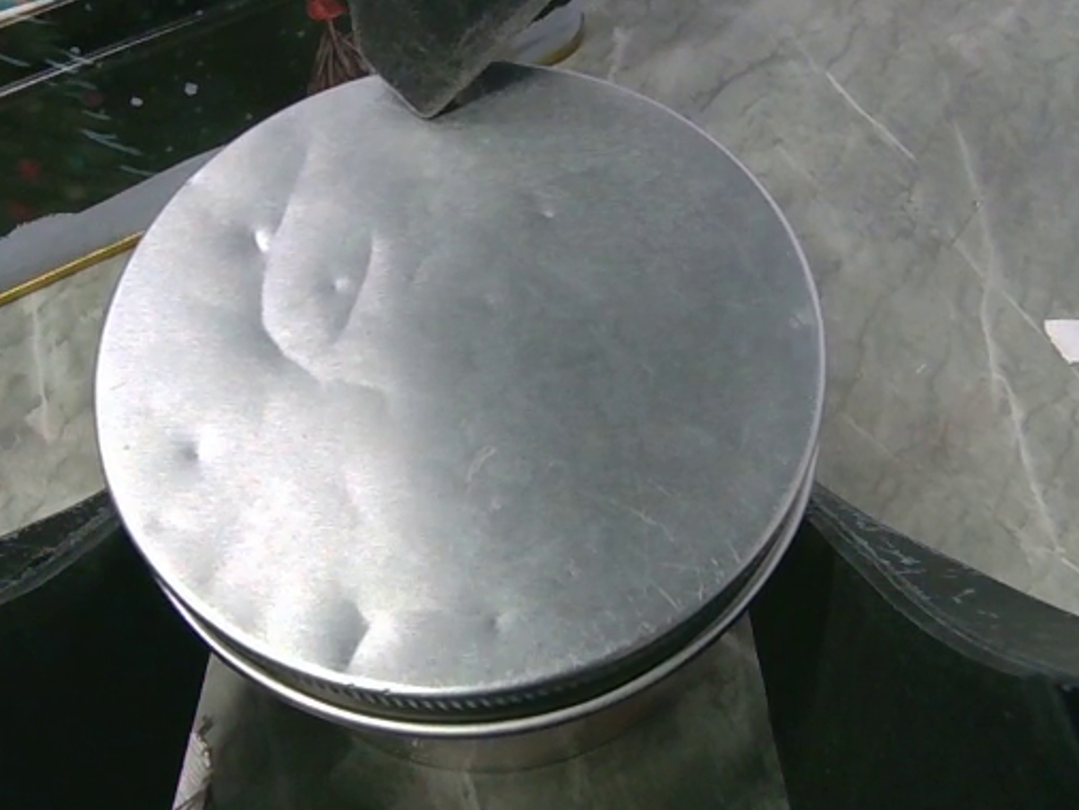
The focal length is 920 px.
I'm about to grab the silver lid at pixel (465, 352). How wide is it? (Unit: millimeters) Say it as you would aloud. Seventy-eight millimetres.
